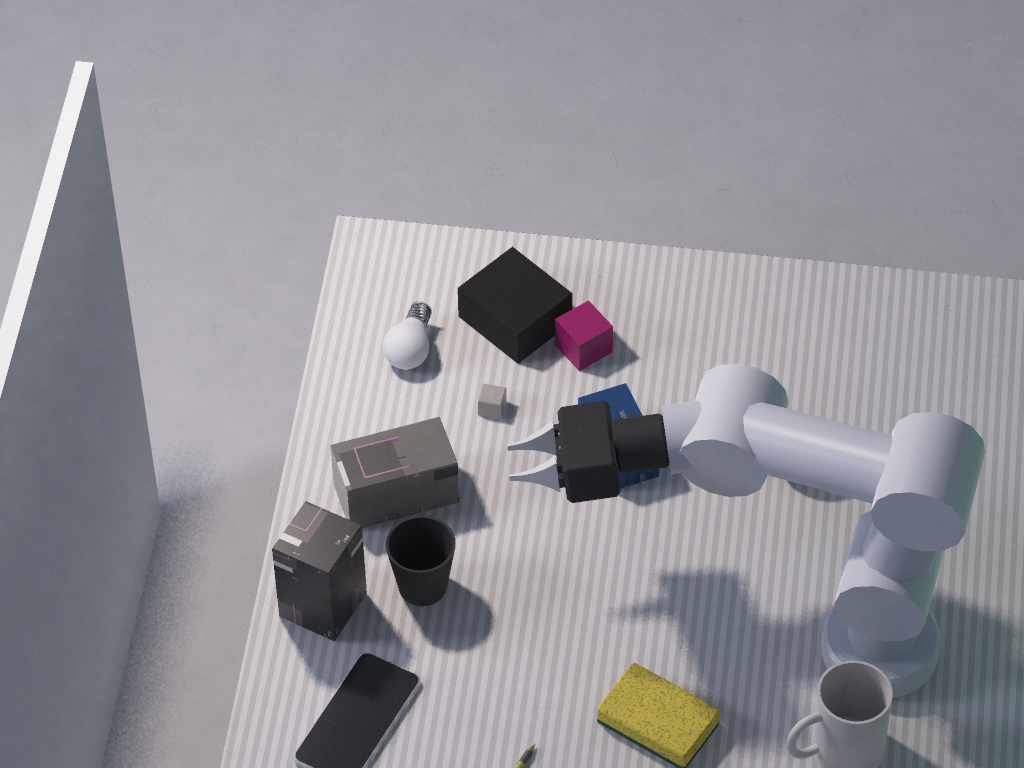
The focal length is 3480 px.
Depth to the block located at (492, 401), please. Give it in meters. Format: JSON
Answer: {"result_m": 3.87}
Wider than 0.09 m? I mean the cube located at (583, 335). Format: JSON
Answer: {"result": false}
